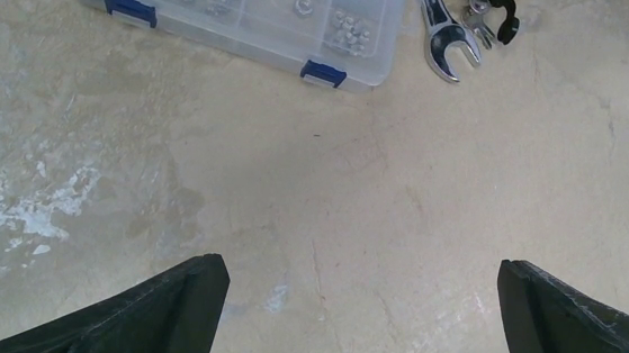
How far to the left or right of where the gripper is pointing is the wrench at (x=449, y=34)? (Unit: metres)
0.060 to the right
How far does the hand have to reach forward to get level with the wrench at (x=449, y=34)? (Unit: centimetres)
27.9
